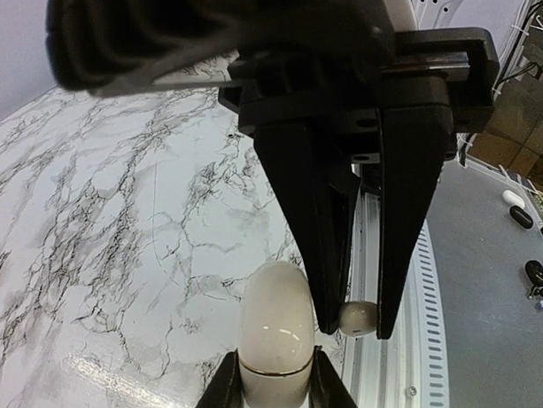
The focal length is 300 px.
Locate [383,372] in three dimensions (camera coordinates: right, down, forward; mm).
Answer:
(109, 164, 246)

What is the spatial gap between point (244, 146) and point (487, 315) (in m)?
0.445

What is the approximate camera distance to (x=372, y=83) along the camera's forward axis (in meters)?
0.080

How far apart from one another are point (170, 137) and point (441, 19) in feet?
1.462

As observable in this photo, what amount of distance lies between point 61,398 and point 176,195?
0.269 metres

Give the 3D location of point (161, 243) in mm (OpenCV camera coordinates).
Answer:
(-120, 43, 311)

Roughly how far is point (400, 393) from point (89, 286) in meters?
0.325

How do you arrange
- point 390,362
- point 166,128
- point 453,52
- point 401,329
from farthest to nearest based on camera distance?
1. point 166,128
2. point 401,329
3. point 390,362
4. point 453,52

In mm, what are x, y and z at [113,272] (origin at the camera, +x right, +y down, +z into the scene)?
(-162, 70, 273)

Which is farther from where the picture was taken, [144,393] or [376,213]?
[376,213]

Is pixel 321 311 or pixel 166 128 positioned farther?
pixel 166 128

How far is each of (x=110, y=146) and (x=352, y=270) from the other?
0.396m

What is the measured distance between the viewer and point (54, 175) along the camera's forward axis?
35.2 cm

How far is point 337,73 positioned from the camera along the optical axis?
85 millimetres

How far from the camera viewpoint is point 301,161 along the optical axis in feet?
0.306

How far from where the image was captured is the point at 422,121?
0.239ft

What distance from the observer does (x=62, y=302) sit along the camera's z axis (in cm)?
23.3

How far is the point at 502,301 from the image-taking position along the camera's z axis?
33.5cm

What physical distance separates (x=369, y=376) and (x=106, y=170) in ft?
1.358

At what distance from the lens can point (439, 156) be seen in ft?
0.241

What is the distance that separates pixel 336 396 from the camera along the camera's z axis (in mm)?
63

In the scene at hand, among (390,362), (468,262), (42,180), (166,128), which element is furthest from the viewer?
(166,128)

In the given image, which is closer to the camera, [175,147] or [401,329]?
[401,329]
